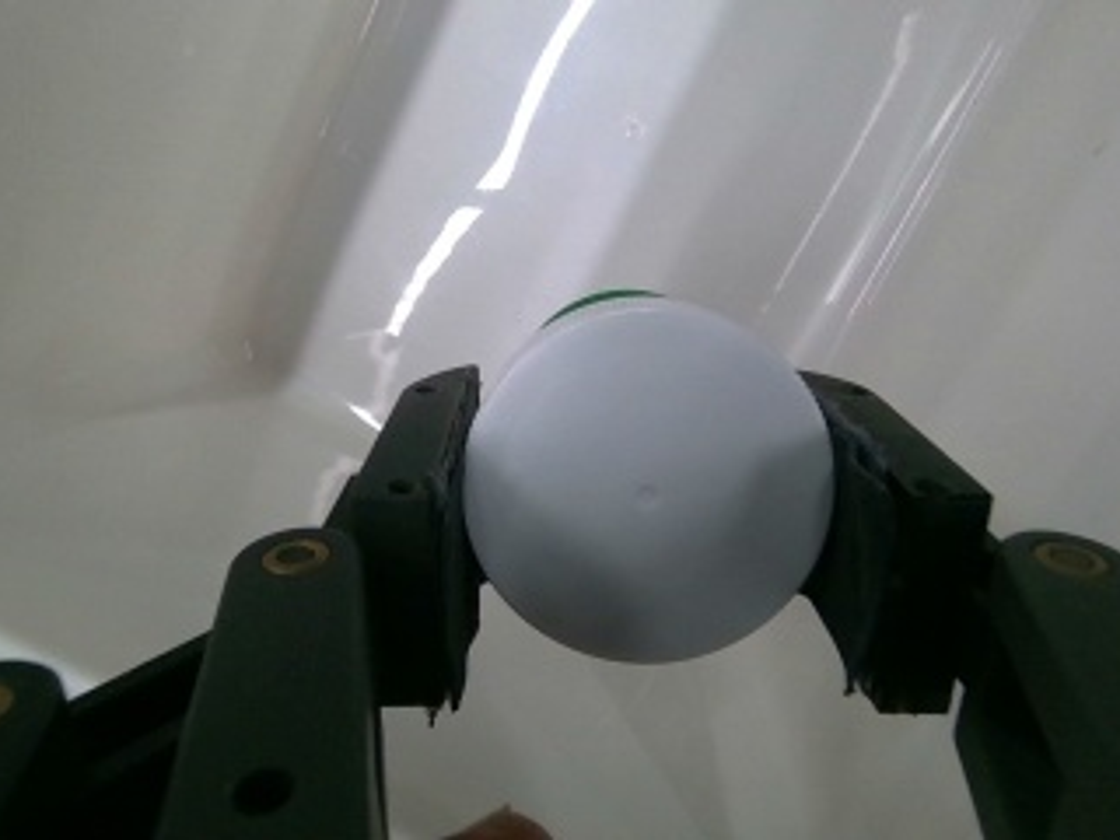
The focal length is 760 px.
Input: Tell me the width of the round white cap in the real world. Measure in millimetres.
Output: 42
